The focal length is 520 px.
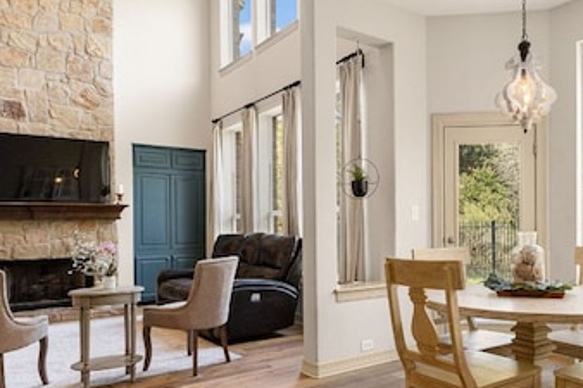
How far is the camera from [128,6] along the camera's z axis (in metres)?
8.33

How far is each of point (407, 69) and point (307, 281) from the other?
2.05 m

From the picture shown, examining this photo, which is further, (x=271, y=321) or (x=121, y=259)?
(x=121, y=259)

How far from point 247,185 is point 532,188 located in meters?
4.09

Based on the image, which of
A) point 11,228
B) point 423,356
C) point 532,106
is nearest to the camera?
point 423,356

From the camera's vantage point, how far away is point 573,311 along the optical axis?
2.02 meters

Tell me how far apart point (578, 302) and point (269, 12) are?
6020mm

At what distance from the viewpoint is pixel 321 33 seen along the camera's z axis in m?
4.02

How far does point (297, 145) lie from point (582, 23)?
3.17 meters

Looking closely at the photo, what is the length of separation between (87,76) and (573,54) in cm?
631

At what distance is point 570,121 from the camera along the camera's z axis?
160 inches

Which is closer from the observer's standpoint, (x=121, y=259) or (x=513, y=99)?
(x=513, y=99)

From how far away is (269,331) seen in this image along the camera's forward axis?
17.4ft

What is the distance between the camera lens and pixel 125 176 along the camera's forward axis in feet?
26.8

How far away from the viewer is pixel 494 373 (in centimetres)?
215

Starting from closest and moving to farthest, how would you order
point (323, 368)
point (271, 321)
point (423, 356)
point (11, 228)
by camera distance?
point (423, 356), point (323, 368), point (271, 321), point (11, 228)

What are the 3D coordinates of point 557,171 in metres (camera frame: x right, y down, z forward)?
(2.29, -0.20, 4.13)

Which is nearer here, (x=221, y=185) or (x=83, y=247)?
(x=83, y=247)

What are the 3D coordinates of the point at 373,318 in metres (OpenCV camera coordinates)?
(0.67, 1.01, 4.06)

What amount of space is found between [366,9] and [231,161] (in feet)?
15.2

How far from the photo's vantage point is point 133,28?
8.37m

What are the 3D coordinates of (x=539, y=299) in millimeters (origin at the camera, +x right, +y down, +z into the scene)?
(1220, 517, 2345)

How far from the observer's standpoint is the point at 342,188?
16.0 ft
